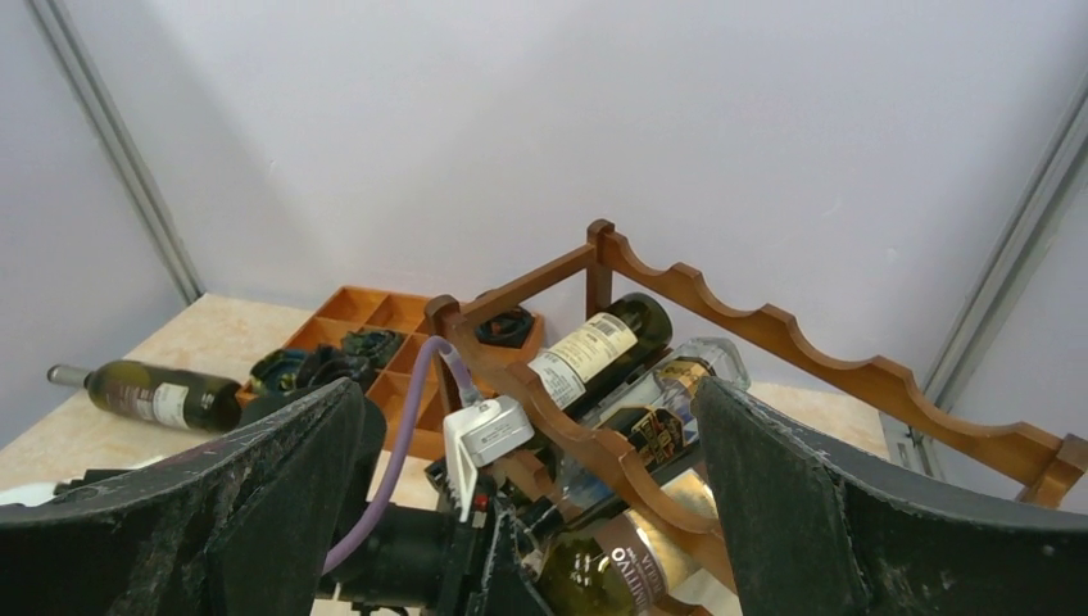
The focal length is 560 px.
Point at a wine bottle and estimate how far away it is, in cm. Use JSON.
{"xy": [644, 411], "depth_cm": 48.0}
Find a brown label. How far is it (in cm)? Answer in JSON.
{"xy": [629, 552], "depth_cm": 35.7}
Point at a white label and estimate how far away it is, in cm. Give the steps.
Position in the image: (171, 392)
Endpoints: (170, 384), (170, 425)
Size in pixels = 425 - 384 = 41 px
Actual size ~ 5.2 cm
Distance = focal length * actual size / size in pixels = 560 * 5.2 / 41 = 71.0 cm
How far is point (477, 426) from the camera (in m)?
0.329
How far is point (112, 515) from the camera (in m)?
0.062
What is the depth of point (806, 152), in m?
0.609
